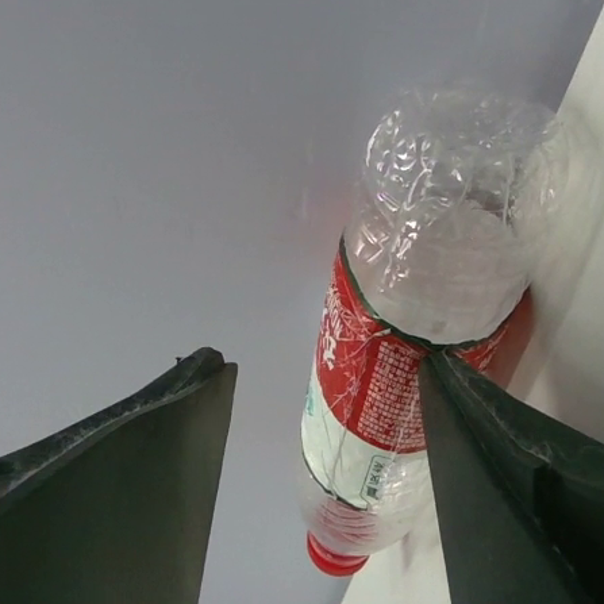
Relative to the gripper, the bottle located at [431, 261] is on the right.
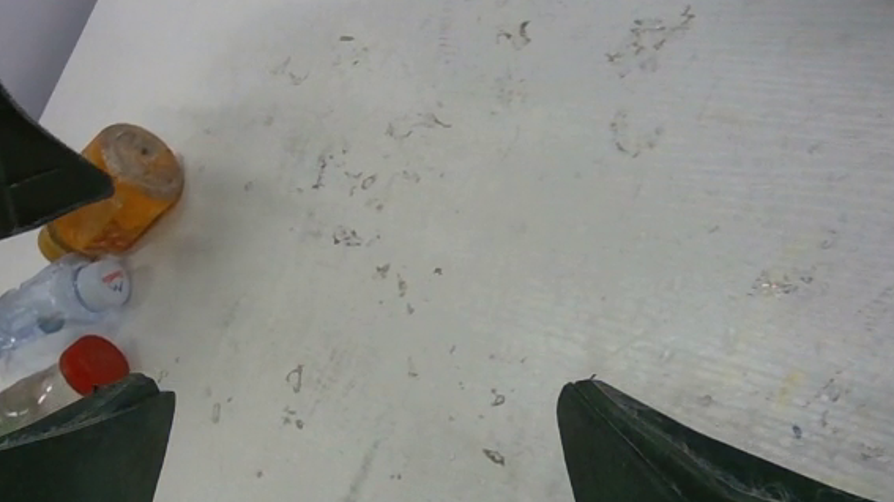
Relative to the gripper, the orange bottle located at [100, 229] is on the left.
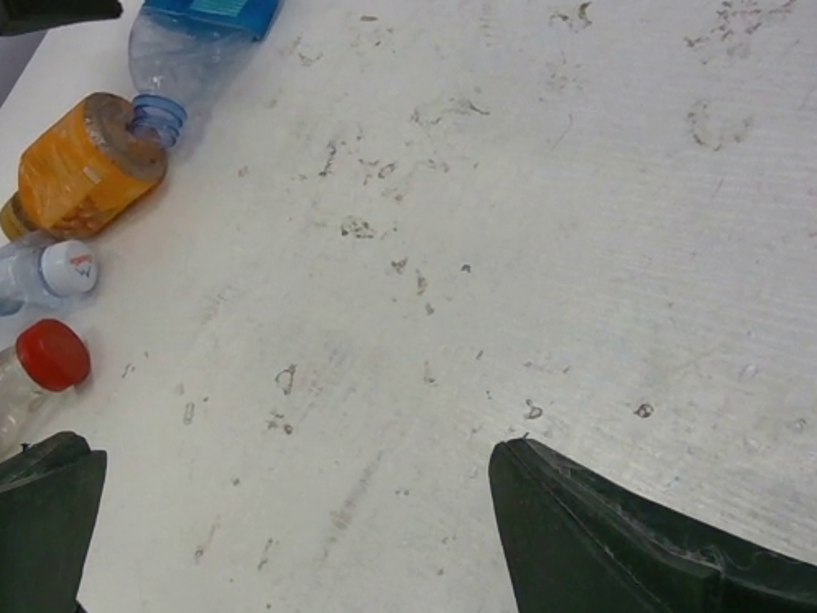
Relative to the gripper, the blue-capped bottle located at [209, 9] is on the left.
